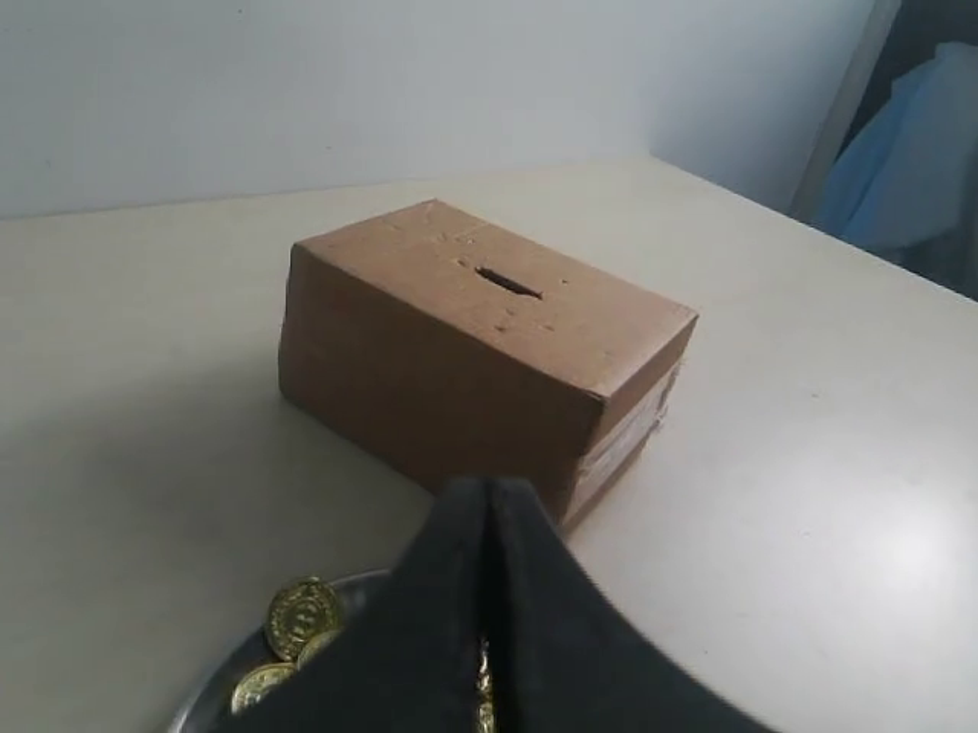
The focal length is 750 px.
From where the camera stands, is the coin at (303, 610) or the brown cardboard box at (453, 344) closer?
I'd say the coin.
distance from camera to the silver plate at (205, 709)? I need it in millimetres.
281 mm, roughly.
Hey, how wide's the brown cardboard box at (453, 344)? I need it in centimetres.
Roughly 22.4 cm.
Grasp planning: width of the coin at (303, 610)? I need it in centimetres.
About 2.3 cm.
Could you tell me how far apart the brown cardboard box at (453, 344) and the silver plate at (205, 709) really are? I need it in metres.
About 0.182 m, straight-line.
